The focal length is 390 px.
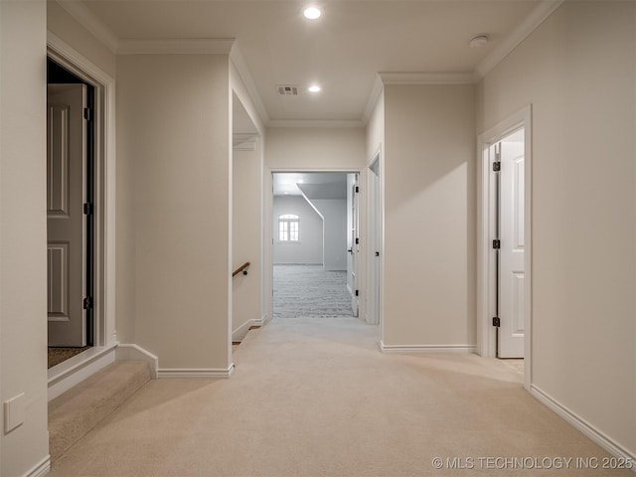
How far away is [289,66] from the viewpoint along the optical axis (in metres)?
3.34

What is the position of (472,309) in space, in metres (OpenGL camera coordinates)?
(1.42, -0.65, -3.56)

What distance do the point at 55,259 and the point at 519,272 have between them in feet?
12.1

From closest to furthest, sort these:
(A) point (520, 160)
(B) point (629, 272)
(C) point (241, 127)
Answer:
(B) point (629, 272)
(A) point (520, 160)
(C) point (241, 127)

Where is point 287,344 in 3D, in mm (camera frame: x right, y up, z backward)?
(-306, -1068, -3912)

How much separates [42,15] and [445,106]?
3026mm

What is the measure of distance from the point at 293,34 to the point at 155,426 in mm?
2731

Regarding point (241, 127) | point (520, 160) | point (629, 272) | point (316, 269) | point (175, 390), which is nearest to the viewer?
point (629, 272)

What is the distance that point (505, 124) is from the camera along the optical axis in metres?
2.99

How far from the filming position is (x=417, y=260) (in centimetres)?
356

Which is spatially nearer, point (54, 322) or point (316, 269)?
point (54, 322)

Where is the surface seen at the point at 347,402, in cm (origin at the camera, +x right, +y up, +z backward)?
(19, -107, -252)

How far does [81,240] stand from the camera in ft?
9.08

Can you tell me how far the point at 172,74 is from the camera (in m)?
2.96

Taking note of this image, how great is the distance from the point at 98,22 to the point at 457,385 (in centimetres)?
356

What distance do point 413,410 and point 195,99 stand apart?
2671mm

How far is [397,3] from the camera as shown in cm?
244

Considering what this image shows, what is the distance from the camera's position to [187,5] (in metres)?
2.46

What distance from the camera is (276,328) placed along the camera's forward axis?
15.1ft

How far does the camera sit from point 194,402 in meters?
2.52

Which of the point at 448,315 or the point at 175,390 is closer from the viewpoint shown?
the point at 175,390

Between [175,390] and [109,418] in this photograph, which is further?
[175,390]

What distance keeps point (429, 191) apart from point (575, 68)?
1.52m
